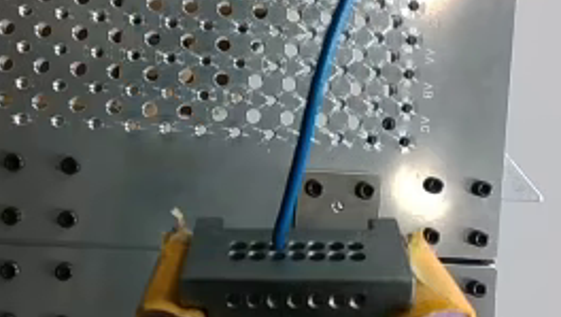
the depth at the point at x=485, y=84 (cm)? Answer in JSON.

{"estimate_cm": 38.1}

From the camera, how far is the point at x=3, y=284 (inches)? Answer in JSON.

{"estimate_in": 14.3}

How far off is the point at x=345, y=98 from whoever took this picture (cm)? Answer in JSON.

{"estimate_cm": 37.6}

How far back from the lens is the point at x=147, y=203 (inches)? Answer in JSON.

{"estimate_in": 14.5}

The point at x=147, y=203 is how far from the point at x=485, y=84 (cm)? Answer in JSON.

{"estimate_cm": 21.1}

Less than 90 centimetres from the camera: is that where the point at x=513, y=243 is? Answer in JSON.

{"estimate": true}

